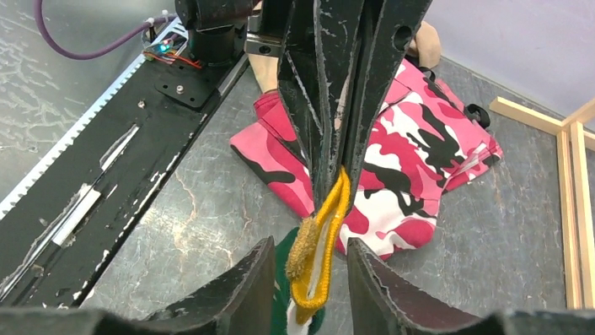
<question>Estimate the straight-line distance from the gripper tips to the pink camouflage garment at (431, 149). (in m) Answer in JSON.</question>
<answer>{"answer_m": 0.402}</answer>
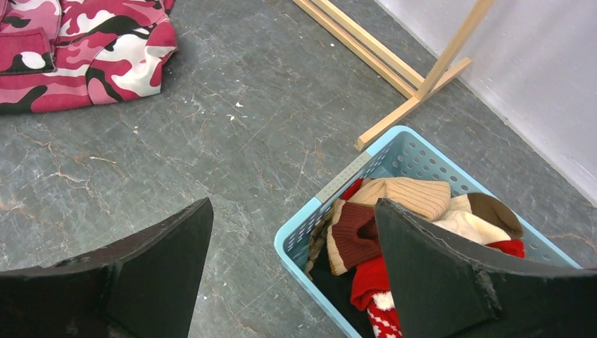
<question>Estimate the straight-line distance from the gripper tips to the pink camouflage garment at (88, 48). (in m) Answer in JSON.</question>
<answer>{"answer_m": 0.422}</answer>
